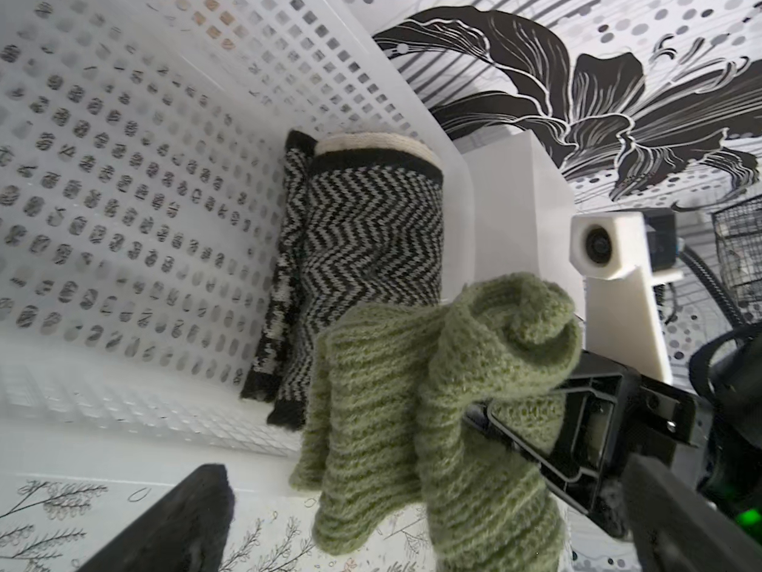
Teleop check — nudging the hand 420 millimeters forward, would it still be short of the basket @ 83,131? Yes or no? no
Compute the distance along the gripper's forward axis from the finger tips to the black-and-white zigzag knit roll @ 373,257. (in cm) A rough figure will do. The black-and-white zigzag knit roll @ 373,257 lies ahead of the gripper tips, along the gripper axis, by 21 centimeters.
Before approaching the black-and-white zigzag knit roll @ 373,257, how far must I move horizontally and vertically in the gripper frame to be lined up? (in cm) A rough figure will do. The alignment correction needed for the black-and-white zigzag knit roll @ 373,257 in the gripper's frame is 3 centimeters left and 6 centimeters down.
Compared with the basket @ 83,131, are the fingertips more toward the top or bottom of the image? The fingertips are closer to the bottom edge than the basket @ 83,131.
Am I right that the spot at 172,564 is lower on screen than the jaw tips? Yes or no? Yes.
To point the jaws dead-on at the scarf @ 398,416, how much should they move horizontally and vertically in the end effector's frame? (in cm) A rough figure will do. In the gripper's frame, pointing the fingers straight at the scarf @ 398,416 calls for a shift of 1 centimeter left and 4 centimeters down.
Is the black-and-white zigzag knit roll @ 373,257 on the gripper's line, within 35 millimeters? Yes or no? no
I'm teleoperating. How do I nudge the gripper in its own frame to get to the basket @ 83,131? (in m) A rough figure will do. In the end effector's own frame, reaching the basket @ 83,131 takes a move of 0.19 meters left, 0.04 meters up and 0.18 meters forward.
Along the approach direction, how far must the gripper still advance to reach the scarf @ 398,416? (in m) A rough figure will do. In the pointing direction, the distance still to close between the jaws and the scarf @ 398,416 is 0.06 meters.
